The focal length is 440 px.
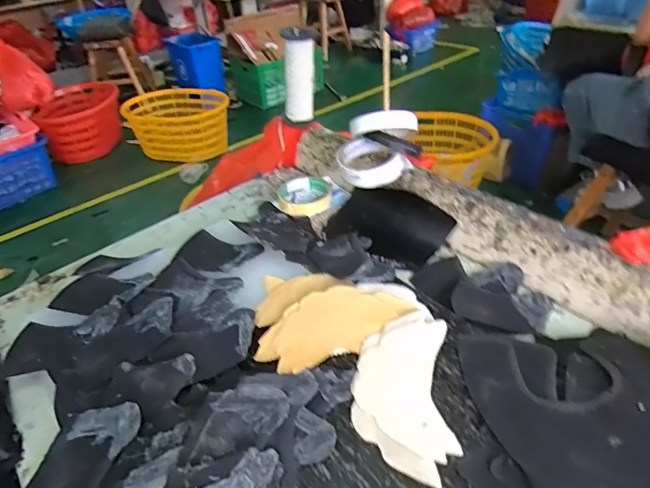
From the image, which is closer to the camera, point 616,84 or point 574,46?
point 616,84

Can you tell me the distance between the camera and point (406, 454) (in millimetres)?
365

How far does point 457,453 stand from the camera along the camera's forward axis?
368 mm

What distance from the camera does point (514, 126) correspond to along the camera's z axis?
2.20 metres

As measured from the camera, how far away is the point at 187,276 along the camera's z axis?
556mm

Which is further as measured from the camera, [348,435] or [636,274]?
[636,274]

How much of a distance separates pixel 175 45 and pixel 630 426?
2.67 m

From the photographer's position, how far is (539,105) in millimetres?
2054

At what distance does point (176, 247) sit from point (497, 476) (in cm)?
46.5

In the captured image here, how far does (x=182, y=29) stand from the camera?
8.496 ft

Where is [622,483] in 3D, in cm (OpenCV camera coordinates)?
(21.0, 16.9, 31.2)

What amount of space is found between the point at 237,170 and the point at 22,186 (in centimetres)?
218.8

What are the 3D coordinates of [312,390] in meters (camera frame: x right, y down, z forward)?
(-0.012, 0.139, 0.418)

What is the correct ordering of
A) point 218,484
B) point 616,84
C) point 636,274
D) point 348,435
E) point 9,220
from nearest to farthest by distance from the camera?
1. point 218,484
2. point 348,435
3. point 636,274
4. point 616,84
5. point 9,220

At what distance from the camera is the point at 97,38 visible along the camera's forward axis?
233.7 centimetres

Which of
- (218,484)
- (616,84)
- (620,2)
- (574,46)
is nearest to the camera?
(218,484)

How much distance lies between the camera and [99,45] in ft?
7.94

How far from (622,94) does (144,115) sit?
229.0cm

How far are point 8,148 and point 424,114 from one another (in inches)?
82.50

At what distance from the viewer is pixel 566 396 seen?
1.237 feet

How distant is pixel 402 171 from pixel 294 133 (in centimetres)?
24.1

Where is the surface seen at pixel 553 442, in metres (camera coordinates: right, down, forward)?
(0.181, 0.157, 0.351)

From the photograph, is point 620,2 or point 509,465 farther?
point 620,2
